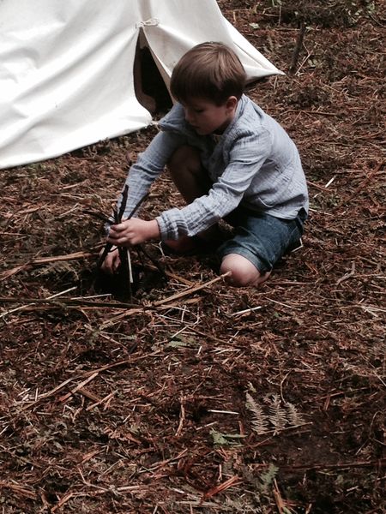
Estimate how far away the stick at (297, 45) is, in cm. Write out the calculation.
Opposite edges: (304, 22), (290, 74)
Actual span ≈ 36.1 cm
Span in pixels = √((304 − 290)² + (74 − 22)²) = 54 px
Focal length ≈ 860 px
Depth = focal length × actual span ÷ span in pixels = 860 × 36.1 ÷ 54 = 574.9 cm
